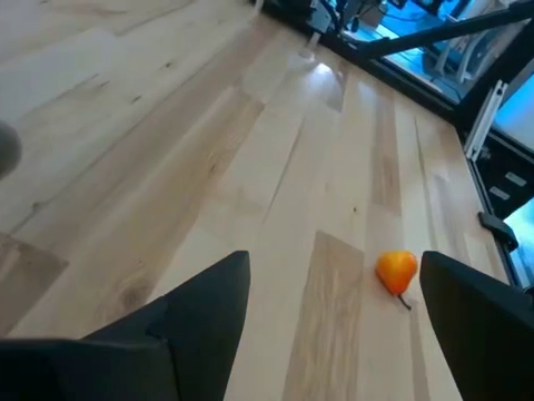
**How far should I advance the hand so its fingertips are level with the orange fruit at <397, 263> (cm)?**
15

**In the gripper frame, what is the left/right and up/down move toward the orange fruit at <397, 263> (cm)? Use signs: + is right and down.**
+6, +9

